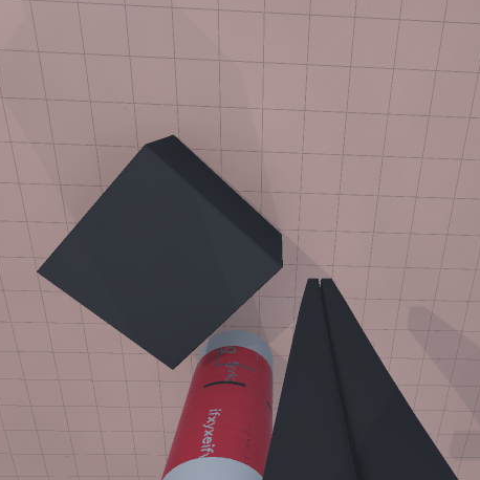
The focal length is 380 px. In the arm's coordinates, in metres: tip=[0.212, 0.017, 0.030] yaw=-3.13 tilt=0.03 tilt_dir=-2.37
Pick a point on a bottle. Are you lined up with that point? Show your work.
Bottle: pixel (224, 417)
Spot straight below the gripper: (303, 218)
Gap right in the image ≈ -0.035 m
Gap up in the image ≈ -0.067 m
Image right, in the arm's axes = (cos(yaw), sin(yaw)) = (cos(-3.13), sin(-3.13)) = (-1.000, -0.012)
Image up, in the arm's axes = (-sin(yaw), cos(yaw)) = (0.012, -1.000)
Move = gap right × image right + gap up × image up = -0.035 × (-1.000, -0.012) + (-0.067) × (0.012, -1.000) = (0.034, 0.067) m
Target = tip + move = (0.212, 0.017) + (0.034, 0.067) = (0.246, 0.084) m
Length of the move = √(0.034² + 0.067²) = 0.075 m
Lined up (within 0.02 m)? 0.075 ≥ 0.02, so no
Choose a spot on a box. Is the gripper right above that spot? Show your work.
Box: pixel (167, 253)
Spot straight below the gripper: (303, 218)
Gap right in the image ≈ -0.058 m
Gap up in the image ≈ -0.001 m
Image right, in the arm's axes = (cos(yaw), sin(yaw)) = (cos(-3.13), sin(-3.13)) = (-1.000, -0.012)
Image up, in the arm's axes = (-sin(yaw), cos(yaw)) = (0.012, -1.000)
Move = gap right × image right + gap up × image up = -0.058 × (-1.000, -0.012) + (-0.001) × (0.012, -1.000) = (0.058, 0.002) m
Target = tip + move = (0.212, 0.017) + (0.058, 0.002) = (0.270, 0.019) m
Length of the move = √(0.058² + 0.002²) = 0.058 m
Lined up (within 0.02 m)? 0.058 ≥ 0.02, so no
